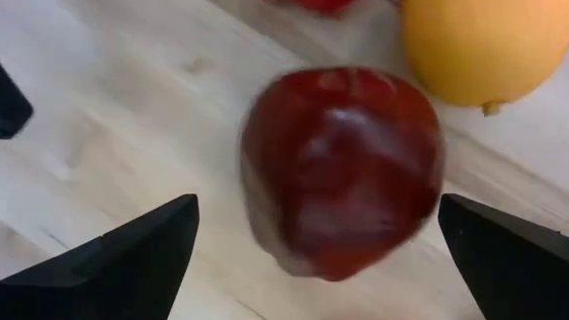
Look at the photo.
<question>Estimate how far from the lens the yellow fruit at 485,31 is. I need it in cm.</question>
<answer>Looks like 10.0 cm.</answer>
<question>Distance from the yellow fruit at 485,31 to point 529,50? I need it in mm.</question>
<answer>roughly 15 mm</answer>
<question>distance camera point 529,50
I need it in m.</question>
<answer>I'd estimate 0.100 m.</answer>
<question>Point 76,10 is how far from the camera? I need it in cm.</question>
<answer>Roughly 18.0 cm from the viewpoint.</answer>
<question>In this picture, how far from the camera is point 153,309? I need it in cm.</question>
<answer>Estimated at 8.1 cm.</answer>
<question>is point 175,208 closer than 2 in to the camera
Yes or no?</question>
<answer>no</answer>
